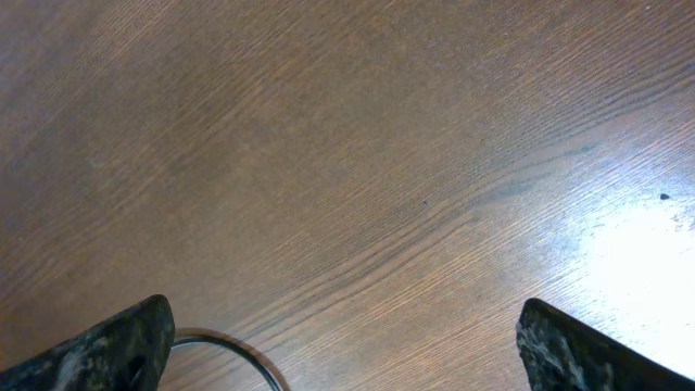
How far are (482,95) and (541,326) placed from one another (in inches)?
8.32

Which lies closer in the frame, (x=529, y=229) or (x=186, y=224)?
(x=529, y=229)

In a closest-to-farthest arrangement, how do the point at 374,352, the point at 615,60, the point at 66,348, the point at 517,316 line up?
the point at 66,348
the point at 615,60
the point at 517,316
the point at 374,352

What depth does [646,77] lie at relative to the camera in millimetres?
244

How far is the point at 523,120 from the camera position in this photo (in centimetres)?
25.9

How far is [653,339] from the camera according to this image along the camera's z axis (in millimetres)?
271

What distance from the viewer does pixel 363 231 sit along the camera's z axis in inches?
11.33

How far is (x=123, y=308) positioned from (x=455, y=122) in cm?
34.1

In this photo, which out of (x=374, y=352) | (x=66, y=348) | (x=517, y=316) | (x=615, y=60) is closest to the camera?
(x=66, y=348)

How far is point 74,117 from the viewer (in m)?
0.306

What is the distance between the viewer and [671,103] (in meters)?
0.245

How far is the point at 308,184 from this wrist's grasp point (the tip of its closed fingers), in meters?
0.200

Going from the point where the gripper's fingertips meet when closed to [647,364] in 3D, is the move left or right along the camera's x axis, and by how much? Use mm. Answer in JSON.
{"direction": "right", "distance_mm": 53}

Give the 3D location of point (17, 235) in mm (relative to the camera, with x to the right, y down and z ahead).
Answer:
(-311, 39, 333)

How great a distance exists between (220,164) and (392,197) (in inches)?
5.70

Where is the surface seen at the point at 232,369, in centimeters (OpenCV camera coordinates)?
(-10.3, 16.3, 32.4)

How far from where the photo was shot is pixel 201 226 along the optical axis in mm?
306

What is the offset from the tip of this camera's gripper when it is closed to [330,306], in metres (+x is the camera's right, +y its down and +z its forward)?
(-0.012, 0.062, 0.207)

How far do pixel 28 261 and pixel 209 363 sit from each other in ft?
0.658

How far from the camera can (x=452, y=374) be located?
297 mm

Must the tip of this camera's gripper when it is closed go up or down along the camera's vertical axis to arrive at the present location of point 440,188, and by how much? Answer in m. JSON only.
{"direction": "up", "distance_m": 0.039}

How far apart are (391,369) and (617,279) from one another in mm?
193

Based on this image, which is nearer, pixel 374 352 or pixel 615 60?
pixel 615 60

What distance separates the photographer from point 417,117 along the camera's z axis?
10.57 inches

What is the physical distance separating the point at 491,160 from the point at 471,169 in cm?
1.6

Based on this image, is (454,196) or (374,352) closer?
(454,196)

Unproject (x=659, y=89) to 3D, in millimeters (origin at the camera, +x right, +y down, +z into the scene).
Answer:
(220, -73, 244)
